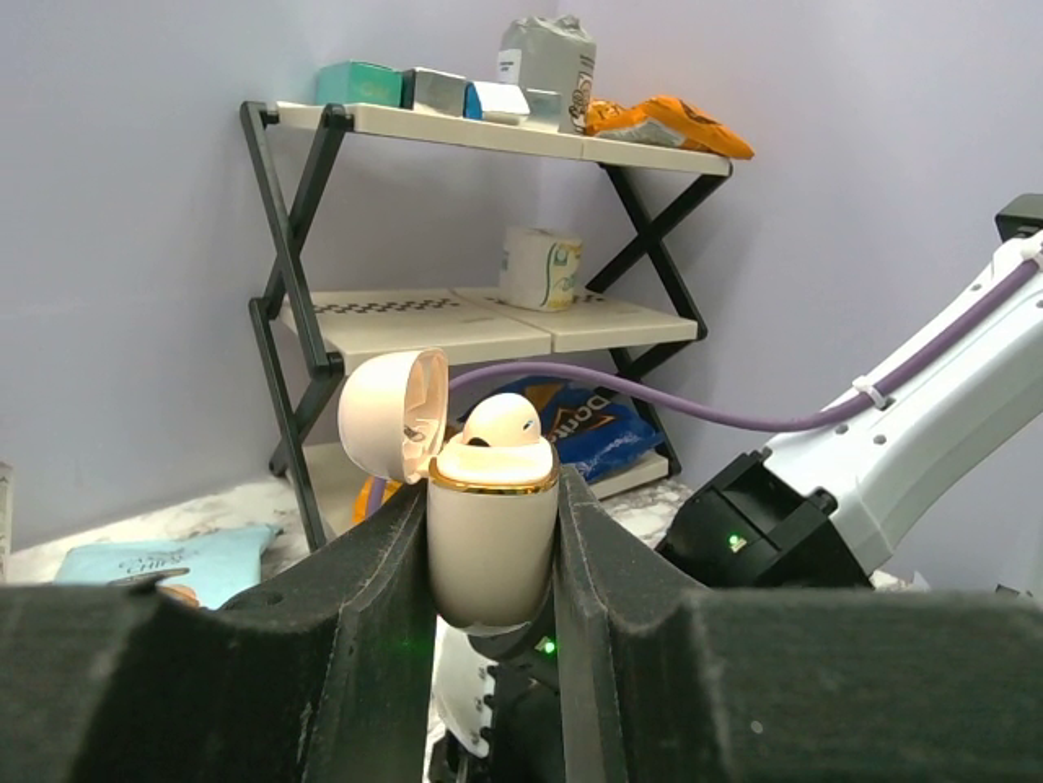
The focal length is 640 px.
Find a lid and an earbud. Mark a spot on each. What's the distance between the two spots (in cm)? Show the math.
Lid: at (393, 408), depth ≈ 11.4 cm
Earbud: at (506, 420), depth ≈ 13.0 cm
Offset across the image ≈ 2.0 cm
Depth offset = 13.0 - 11.4 = 1.6 cm
Straight-line distance = sqrt(offset across the image^2 + depth offset^2) = sqrt(2.0^2 + 1.6^2) = 2.6 cm
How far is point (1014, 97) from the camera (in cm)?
63.7
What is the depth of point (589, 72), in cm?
73.1
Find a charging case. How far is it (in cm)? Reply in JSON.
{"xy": [491, 493], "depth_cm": 10.5}
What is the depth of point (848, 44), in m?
0.725
